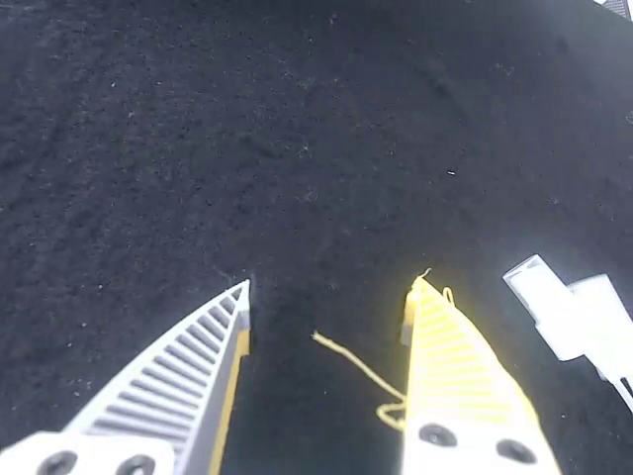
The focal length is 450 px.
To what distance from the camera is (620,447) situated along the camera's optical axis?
0.184 m

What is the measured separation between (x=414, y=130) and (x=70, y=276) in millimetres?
161

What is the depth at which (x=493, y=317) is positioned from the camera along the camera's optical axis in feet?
0.626

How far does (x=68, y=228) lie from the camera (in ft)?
0.499

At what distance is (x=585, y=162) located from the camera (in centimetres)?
24.7

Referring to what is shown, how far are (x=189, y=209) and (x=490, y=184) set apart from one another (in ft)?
0.471

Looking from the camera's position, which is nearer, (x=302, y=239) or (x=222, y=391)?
(x=222, y=391)

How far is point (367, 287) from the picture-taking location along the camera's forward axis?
179 millimetres

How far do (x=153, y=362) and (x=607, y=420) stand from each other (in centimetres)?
19.0

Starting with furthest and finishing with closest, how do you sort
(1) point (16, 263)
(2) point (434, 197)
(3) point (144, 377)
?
1. (2) point (434, 197)
2. (1) point (16, 263)
3. (3) point (144, 377)

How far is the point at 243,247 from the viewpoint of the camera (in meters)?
0.170

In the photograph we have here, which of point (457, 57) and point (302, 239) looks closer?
point (302, 239)

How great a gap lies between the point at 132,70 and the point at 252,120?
0.171 ft

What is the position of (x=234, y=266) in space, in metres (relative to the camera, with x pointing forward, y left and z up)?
(0.166, 0.026, -0.013)

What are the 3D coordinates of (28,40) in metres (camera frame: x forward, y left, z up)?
(0.175, 0.108, 0.075)

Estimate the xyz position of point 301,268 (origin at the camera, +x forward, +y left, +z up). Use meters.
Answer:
(0.174, 0.002, -0.015)

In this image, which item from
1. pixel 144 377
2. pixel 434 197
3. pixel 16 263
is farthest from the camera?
pixel 434 197

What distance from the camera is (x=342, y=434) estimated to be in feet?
0.506

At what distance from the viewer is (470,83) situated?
0.244 meters

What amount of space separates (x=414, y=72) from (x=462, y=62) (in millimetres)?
35

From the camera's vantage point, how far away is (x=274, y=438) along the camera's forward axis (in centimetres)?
14.7

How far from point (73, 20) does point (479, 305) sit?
0.206 meters
